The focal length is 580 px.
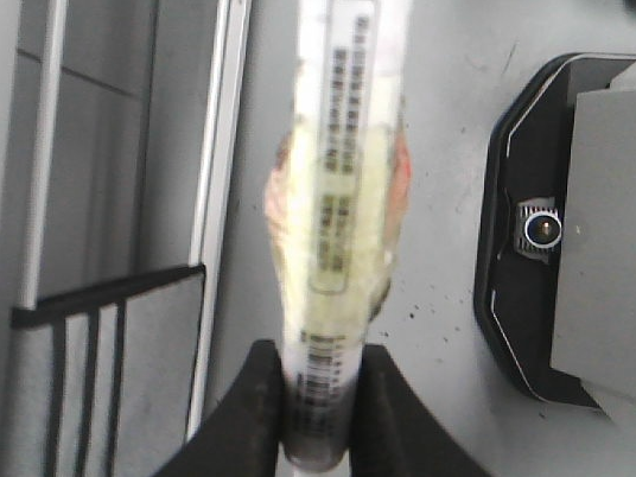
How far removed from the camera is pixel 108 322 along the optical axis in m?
0.42

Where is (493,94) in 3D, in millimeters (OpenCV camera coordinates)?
(294, -243, 980)

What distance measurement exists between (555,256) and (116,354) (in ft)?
2.04

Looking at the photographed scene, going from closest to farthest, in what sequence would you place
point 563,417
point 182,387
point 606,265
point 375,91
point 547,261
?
1. point 375,91
2. point 182,387
3. point 606,265
4. point 547,261
5. point 563,417

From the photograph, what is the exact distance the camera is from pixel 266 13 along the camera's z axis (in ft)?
3.32

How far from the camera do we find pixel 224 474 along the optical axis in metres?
0.07

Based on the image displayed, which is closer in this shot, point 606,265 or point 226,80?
point 226,80

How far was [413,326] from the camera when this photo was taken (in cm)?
101.6

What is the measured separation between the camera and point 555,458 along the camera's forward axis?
99.1 centimetres

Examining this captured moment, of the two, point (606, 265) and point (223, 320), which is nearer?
point (606, 265)

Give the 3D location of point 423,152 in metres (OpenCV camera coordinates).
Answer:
(0.181, -0.148, 1.004)

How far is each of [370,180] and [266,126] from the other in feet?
3.20

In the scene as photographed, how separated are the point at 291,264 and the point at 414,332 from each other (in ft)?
3.15

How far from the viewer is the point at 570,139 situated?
33.30 inches

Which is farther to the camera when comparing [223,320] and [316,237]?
[223,320]

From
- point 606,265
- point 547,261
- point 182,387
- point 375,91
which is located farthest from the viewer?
point 547,261

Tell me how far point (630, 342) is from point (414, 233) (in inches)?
16.89

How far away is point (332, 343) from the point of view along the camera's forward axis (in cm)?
8.7

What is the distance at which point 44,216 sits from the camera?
0.34 m

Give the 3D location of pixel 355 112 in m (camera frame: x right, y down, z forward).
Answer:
(0.005, -0.015, 0.070)

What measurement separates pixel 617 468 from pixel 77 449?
901mm

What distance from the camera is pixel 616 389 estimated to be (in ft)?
2.14

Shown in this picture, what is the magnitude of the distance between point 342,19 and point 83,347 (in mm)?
373
